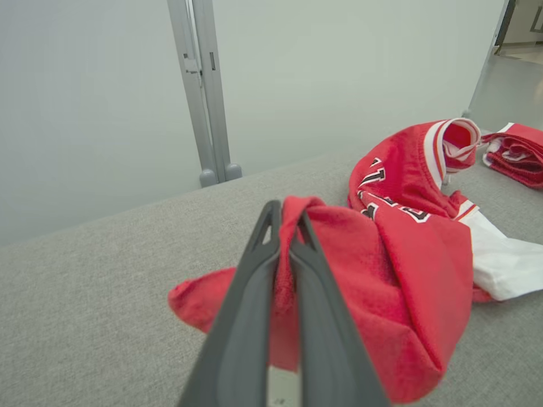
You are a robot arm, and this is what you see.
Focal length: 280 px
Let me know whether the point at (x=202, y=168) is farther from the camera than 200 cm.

No

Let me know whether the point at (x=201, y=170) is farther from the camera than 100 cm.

No

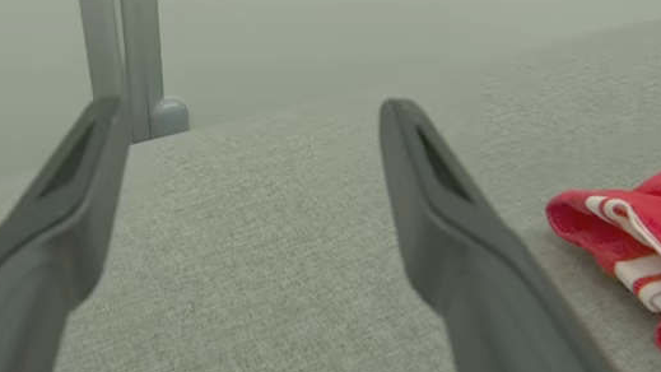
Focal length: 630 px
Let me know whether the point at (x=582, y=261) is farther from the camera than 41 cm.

No

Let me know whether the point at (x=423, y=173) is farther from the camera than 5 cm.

Yes

